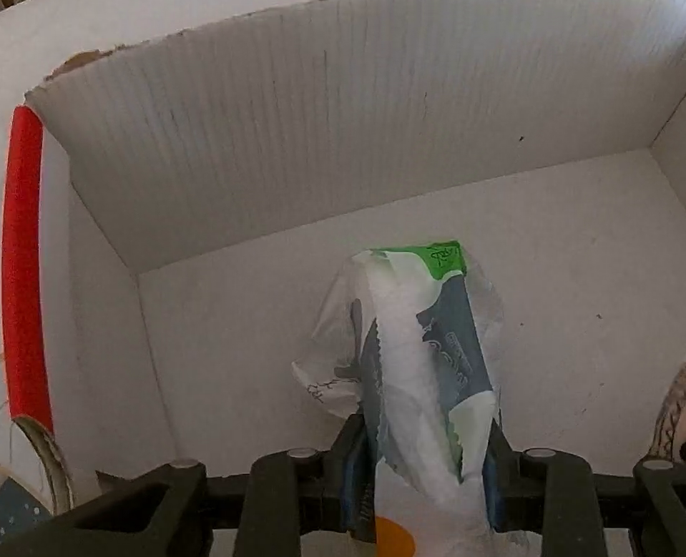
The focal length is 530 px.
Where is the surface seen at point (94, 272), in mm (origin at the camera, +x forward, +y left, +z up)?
(168, 84, 3)

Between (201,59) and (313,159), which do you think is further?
(313,159)

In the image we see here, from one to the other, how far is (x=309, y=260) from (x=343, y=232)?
0.067 feet

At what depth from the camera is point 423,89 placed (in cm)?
18.8

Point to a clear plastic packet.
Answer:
[419, 339]

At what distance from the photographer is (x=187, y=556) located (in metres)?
0.075

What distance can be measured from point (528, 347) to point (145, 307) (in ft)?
0.537

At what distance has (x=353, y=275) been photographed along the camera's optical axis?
156 millimetres

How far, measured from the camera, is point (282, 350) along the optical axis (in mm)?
214

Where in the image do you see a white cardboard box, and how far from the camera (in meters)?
(355, 109), 0.187 meters

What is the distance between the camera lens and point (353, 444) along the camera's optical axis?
0.398ft

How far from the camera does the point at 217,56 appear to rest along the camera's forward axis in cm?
14.9

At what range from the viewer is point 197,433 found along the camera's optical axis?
0.198 m

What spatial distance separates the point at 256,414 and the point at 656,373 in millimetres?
173

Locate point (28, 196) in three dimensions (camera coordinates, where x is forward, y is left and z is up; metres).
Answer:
(0.124, 0.084, 0.022)

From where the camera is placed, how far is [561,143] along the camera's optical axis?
0.787ft

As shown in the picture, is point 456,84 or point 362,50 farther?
point 456,84

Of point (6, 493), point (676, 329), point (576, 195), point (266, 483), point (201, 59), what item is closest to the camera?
point (266, 483)
